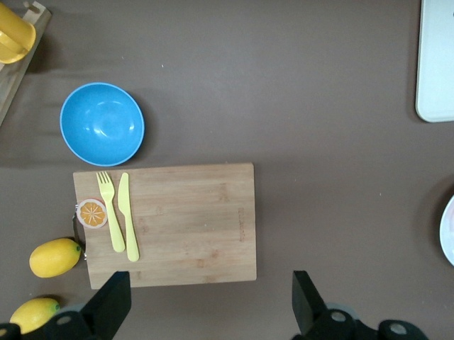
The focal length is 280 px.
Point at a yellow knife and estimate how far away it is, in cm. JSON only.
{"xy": [123, 189], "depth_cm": 50.2}
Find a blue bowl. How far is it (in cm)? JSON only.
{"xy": [101, 118], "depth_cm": 47.5}
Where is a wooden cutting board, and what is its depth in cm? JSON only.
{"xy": [194, 210], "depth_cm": 51.8}
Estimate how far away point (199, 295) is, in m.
0.56
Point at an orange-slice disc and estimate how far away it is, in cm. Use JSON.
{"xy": [92, 212], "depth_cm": 50.6}
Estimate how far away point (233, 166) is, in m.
0.51
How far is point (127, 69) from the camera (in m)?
0.48
